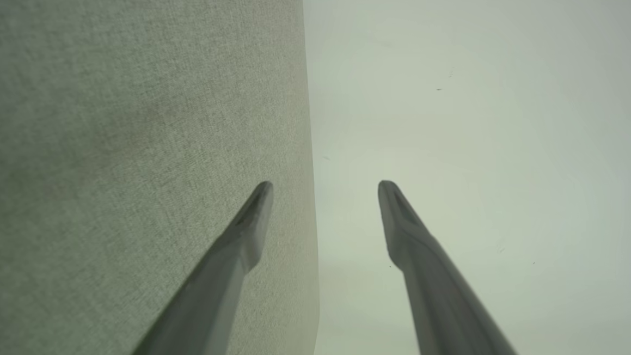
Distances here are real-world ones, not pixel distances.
### Please determine how far apart the spot at 103,89 and the spot at 280,216 are.
Looks like 8.8 inches.

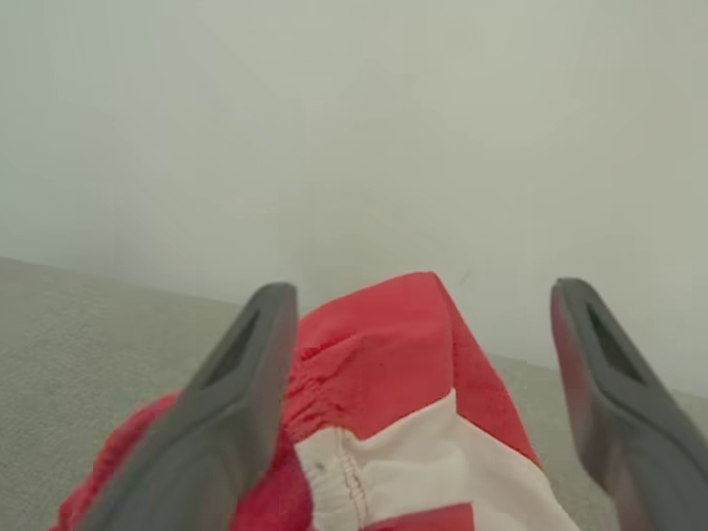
### Please determine how far apart the spot at 417,482 and the spot at 653,336 are.
Looks like 17.8 inches.

